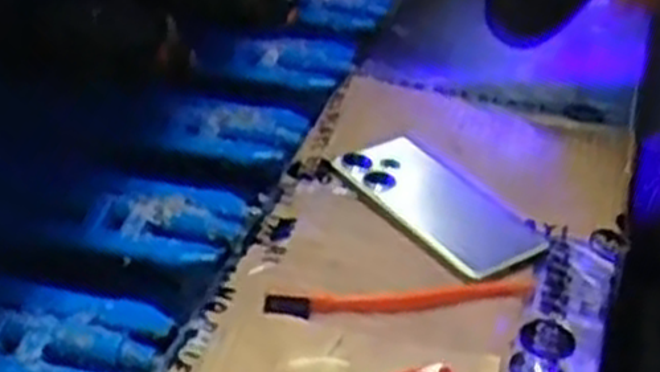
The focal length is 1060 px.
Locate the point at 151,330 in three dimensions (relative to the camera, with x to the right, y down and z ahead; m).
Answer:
(-0.112, 0.091, 0.672)

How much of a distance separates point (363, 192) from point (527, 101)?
0.208m

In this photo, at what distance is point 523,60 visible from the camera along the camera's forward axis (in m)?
0.965

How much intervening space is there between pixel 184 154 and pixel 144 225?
0.126m

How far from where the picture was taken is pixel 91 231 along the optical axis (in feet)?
2.507

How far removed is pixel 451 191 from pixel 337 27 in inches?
16.15

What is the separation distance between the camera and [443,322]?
2.027 ft

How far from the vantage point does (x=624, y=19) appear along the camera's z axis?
2.866 feet

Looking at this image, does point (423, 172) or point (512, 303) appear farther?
point (423, 172)

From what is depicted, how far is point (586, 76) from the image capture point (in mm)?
996

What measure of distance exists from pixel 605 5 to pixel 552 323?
1.018 feet

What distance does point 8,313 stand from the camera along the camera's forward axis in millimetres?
677

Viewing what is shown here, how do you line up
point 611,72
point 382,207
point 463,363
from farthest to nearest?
1. point 611,72
2. point 382,207
3. point 463,363

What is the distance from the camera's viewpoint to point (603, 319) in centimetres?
64.7

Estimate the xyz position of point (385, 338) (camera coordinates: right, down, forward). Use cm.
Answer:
(3.2, 8.7, 60.4)

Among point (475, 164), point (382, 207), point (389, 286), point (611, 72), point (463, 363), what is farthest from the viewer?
point (611, 72)

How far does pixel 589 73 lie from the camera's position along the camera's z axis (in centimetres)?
98.9

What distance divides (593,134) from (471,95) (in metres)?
0.104

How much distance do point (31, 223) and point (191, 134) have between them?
0.543ft

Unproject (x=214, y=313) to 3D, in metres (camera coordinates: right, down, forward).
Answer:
(-0.068, 0.075, 0.626)

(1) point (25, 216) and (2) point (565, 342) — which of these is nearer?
(2) point (565, 342)

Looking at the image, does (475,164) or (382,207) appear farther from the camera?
(475,164)

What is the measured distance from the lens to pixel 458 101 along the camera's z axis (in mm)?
860
